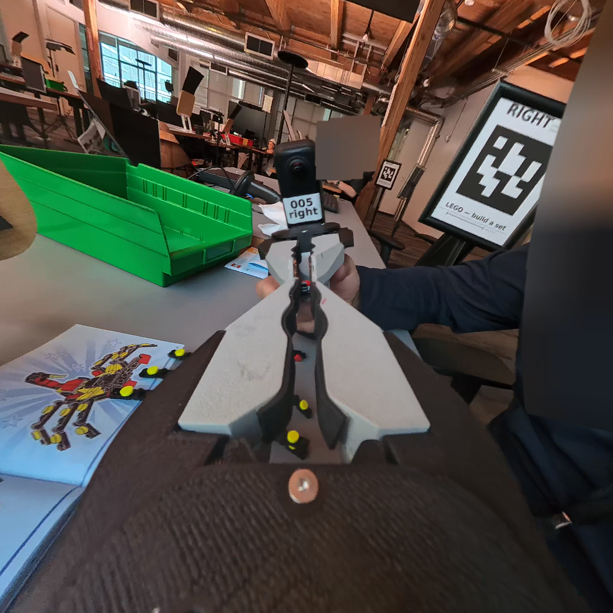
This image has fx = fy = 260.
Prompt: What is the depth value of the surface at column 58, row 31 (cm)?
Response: 484.9

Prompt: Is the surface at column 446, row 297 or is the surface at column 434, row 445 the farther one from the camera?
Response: surface at column 446, row 297

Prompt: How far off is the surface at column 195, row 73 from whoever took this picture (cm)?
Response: 267.5

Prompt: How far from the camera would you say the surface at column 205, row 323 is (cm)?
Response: 30.3

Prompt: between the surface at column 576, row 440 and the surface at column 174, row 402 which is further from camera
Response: surface at column 576, row 440

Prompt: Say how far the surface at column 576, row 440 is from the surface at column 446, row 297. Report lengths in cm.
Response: 21.9

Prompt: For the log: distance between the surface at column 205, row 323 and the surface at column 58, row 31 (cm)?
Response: 827.8

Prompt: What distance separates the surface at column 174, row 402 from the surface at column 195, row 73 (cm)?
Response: 374.7

